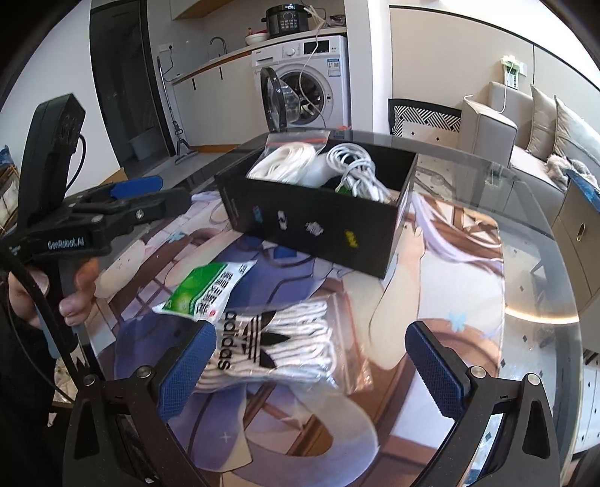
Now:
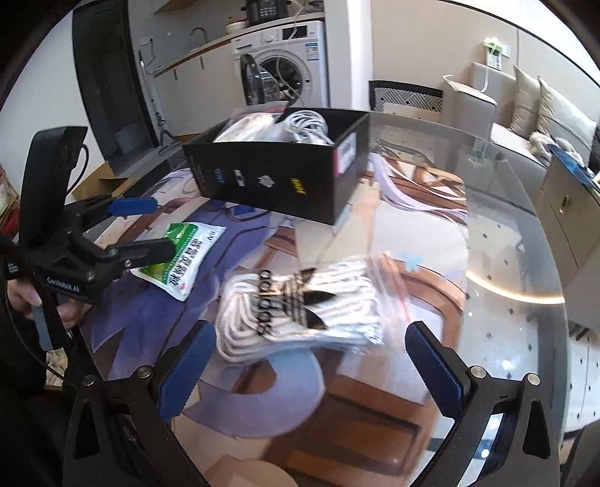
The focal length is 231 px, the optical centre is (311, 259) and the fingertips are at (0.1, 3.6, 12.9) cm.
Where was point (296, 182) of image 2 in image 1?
[349, 235]
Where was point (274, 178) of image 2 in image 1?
[324, 226]
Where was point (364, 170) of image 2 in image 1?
[406, 212]
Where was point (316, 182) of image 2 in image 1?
[370, 235]
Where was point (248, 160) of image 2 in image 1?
[293, 202]
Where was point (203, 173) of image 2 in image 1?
[237, 208]
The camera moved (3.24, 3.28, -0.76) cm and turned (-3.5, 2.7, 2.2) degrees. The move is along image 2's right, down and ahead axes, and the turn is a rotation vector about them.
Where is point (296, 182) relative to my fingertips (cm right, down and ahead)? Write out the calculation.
Same point in image 1: (349, 235)
Lens distortion: small
With the camera's turn undone = (349, 235) rotated by (3.5, -2.7, -2.2) degrees = (337, 220)
Parallax in x = 337 - 296 = 41 px
Pixels from centre = 337 - 311 = 26 px
Depth = (focal length * move right - pixels from centre * move ahead) / parallax = (231 * 3.24 - 26 * (-0.76)) / 41 = (748.44 - (-19.76)) / 41 = 768.2 / 41 = 18.7 cm
Right of the camera: about -1.3 cm
Down from the camera: about -6.5 cm
Offset = (right, down, depth) - fingertips = (-1.3, -6.5, 18.7) - (0.1, 3.6, 12.9) = (-1.4, -10.1, 5.8) cm
Would the fingertips close on that exact spot? no
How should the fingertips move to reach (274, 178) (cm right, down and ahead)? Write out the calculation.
Same point in image 1: (324, 226)
Lens distortion: small
With the camera's turn undone = (324, 226) rotated by (3.5, -2.7, -2.2) degrees = (312, 211)
Parallax in x = 312 - 274 = 38 px
Pixels from centre = 312 - 311 = 1 px
Depth = (focal length * move right - pixels from centre * move ahead) / parallax = (231 * 3.24 - 1 * (-0.76)) / 38 = (748.44 - (-0.76)) / 38 = 749.2 / 38 = 19.7 cm
Right of the camera: about -3.3 cm
Down from the camera: about -7.3 cm
Offset = (right, down, depth) - fingertips = (-3.3, -7.3, 19.7) - (0.1, 3.6, 12.9) = (-3.4, -10.9, 6.8) cm
Would the fingertips close on that exact spot? no
